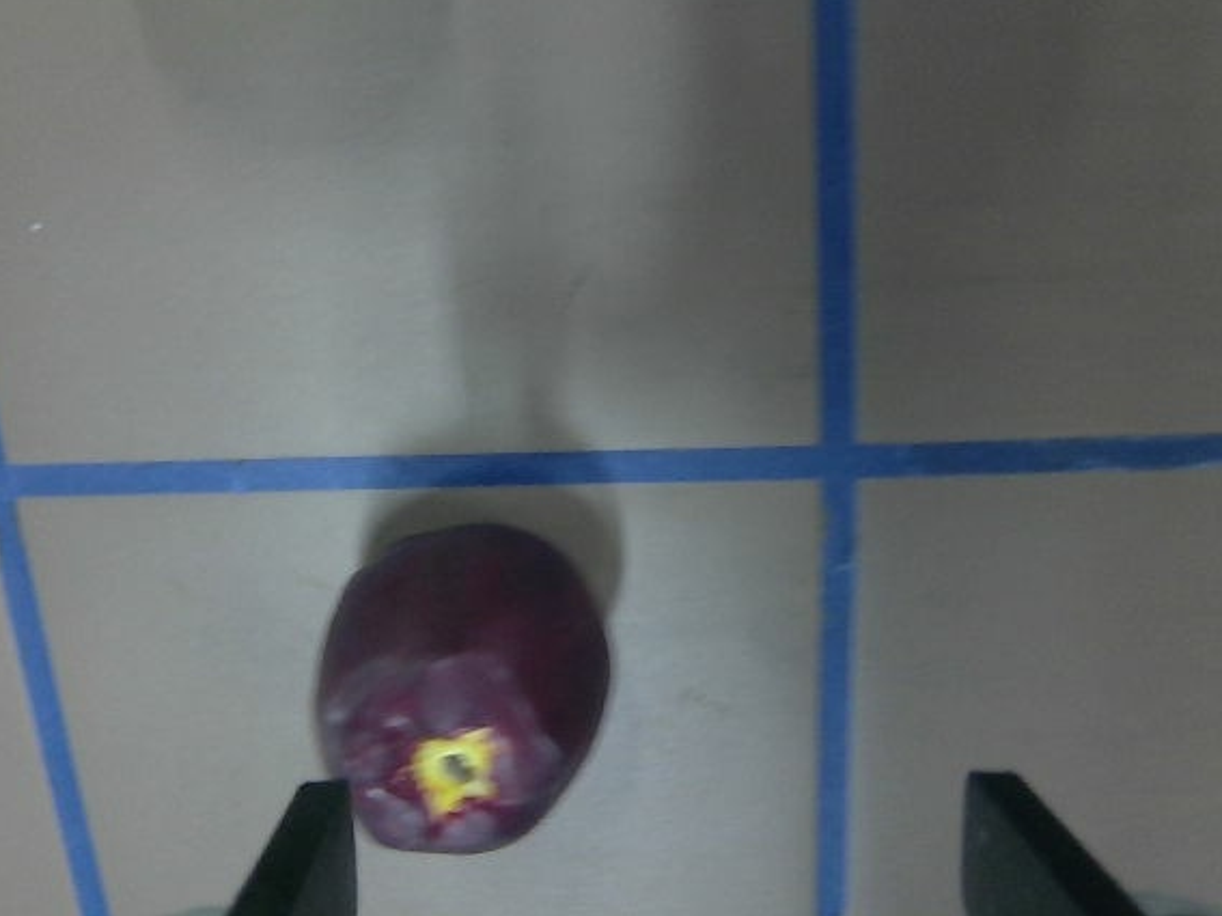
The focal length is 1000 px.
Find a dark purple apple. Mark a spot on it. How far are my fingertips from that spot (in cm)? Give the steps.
Where the fingertips would meet: pixel (652, 797), depth: about 16.0 cm
Dark purple apple: pixel (462, 695), depth: about 22.5 cm
Forward = object depth - fingertip depth = 22.5 - 16.0 = 6.5 cm
Right of the fingertips: about -3.8 cm
Down from the fingertips: about 0.0 cm
Total distance = sqrt(forward^2 + right^2 + down^2) = sqrt(6.5^2 + (-3.8)^2 + 0.0^2) = 7.5 cm
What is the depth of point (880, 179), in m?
0.252
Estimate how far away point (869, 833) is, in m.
0.306
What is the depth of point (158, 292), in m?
0.267
